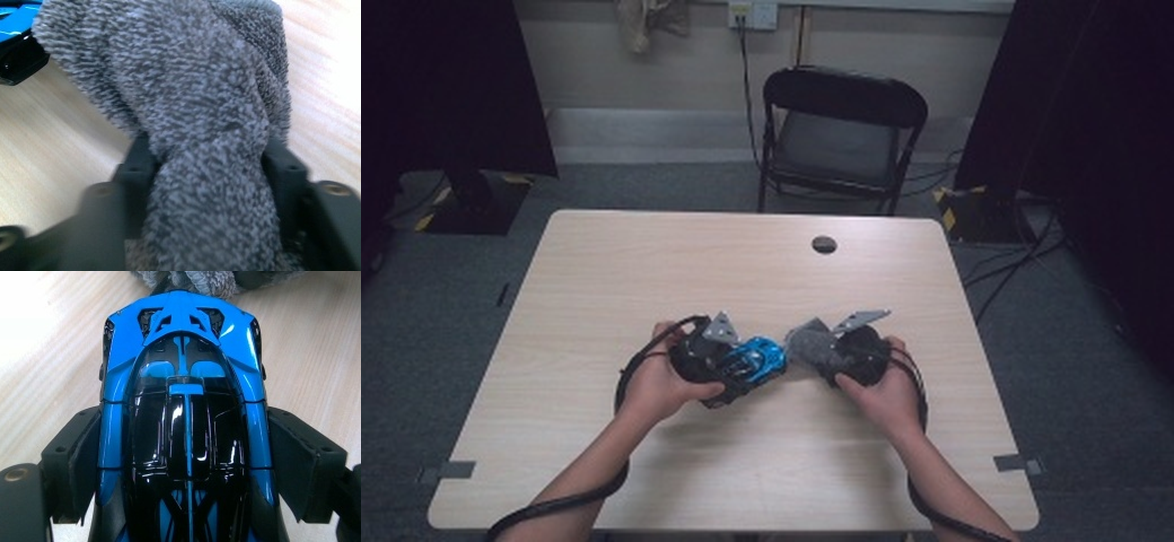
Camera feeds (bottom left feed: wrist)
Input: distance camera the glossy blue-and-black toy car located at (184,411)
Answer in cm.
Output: 7.6 cm
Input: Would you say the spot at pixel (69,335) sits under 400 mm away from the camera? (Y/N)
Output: Y
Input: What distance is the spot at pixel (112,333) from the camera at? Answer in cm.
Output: 9.1 cm
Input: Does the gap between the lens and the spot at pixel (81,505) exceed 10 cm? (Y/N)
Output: N
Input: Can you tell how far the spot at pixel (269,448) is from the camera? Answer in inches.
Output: 3.2 in
